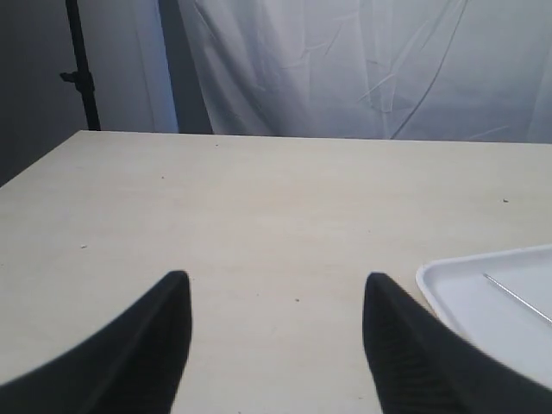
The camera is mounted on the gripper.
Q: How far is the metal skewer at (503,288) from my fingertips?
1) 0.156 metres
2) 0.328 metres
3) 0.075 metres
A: 2)
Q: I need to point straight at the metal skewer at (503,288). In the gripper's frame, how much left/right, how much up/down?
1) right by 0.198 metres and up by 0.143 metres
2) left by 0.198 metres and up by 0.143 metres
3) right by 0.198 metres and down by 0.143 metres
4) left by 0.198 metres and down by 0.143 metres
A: 3)
